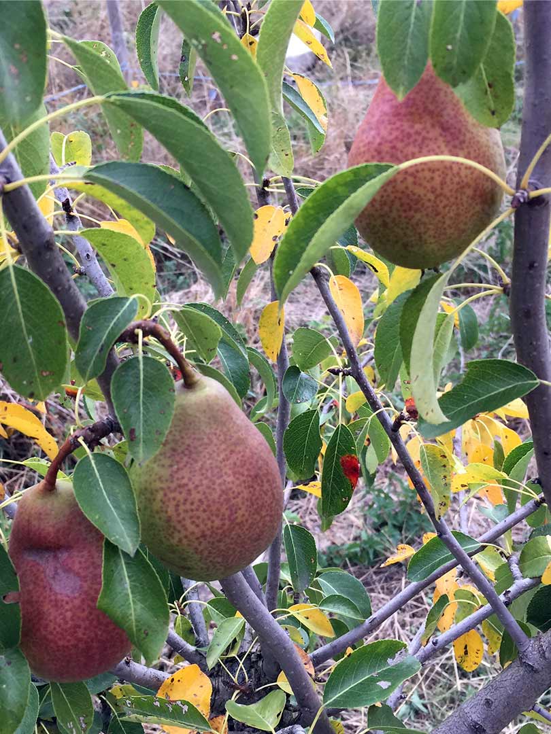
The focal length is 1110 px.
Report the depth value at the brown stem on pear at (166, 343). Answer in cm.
~50.3 cm.
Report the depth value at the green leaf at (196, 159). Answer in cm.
~44.2 cm.
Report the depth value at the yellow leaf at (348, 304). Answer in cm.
~67.8 cm.
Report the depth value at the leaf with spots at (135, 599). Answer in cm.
~49.9 cm.
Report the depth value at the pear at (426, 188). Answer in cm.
~47.6 cm.
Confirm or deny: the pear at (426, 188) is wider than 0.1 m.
No.
